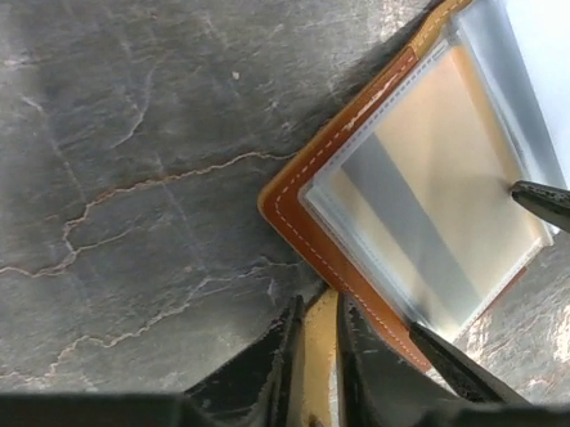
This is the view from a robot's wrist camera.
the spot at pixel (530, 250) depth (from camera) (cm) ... 18.1
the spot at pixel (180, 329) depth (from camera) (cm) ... 13.7
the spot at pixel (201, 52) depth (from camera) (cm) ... 11.6
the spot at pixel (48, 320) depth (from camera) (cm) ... 12.2
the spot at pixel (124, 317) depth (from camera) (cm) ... 12.9
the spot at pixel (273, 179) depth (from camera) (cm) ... 13.3
